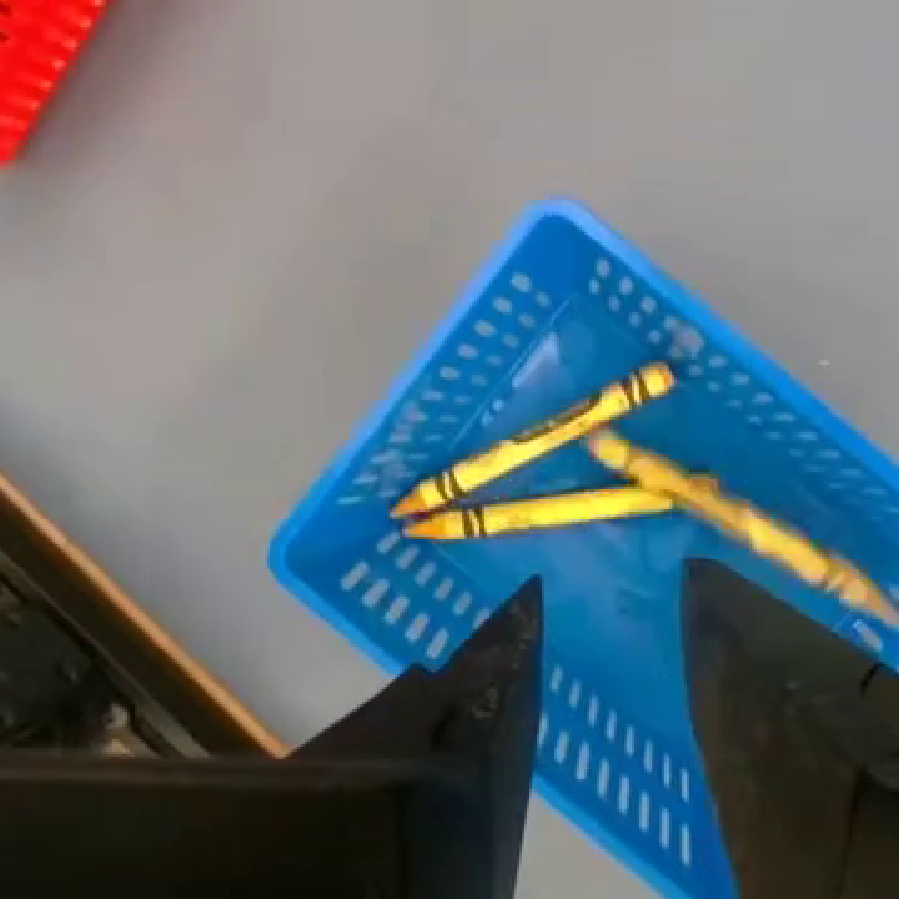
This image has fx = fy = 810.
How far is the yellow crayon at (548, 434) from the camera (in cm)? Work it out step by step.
Physical size ≈ 9.1 cm
Endpoints: (392, 515), (671, 371)
Size in the image = √((671 - 392)² + (515 - 371)²) = 314 px
Distance from the camera = focal length × physical size / size in the image = 810 × 9.1 / 314 = 23.5 cm
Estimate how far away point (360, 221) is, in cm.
23.9
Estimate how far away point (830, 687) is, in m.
0.07
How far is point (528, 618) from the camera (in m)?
0.09
